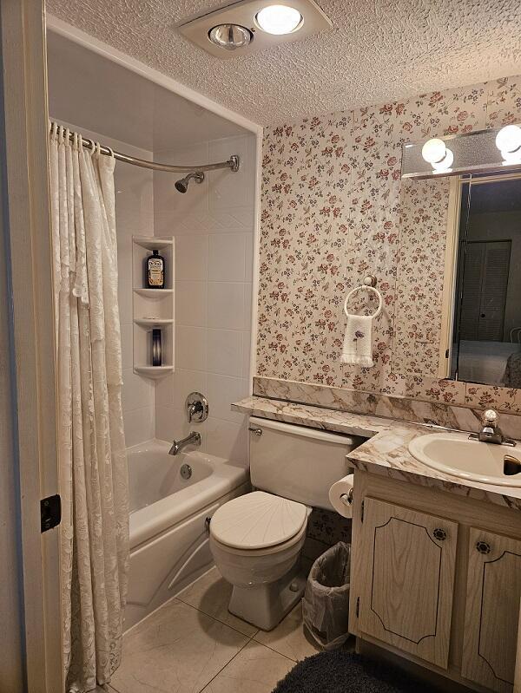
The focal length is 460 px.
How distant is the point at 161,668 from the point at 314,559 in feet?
2.98

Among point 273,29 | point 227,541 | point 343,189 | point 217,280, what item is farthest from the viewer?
point 217,280

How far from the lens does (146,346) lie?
2.82 m

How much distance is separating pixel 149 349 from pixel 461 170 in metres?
1.92

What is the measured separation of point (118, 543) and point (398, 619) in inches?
41.0

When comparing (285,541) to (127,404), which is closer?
(285,541)

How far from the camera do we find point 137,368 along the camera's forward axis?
2764 millimetres

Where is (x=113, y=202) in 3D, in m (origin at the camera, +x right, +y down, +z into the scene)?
(-0.53, -0.52, 1.67)

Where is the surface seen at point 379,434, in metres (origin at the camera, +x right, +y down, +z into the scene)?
(0.48, 0.35, 1.86)

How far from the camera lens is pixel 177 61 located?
5.53 ft

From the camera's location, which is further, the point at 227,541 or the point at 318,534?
the point at 318,534

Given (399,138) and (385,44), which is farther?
(399,138)

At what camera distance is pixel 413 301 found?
1.98 meters

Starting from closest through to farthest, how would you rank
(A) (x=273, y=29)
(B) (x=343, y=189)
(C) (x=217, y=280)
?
1. (A) (x=273, y=29)
2. (B) (x=343, y=189)
3. (C) (x=217, y=280)

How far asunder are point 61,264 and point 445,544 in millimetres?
1524

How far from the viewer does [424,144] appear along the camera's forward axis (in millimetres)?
1867

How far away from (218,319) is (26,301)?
5.72ft

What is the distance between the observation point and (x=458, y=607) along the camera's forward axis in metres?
1.49

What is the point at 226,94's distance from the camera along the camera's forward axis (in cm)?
196

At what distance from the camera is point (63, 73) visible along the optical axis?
68.6 inches

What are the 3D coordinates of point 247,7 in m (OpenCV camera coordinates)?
(-0.04, -0.98, 1.34)

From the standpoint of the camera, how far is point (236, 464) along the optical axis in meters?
2.53

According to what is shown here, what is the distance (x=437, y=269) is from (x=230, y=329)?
110 centimetres
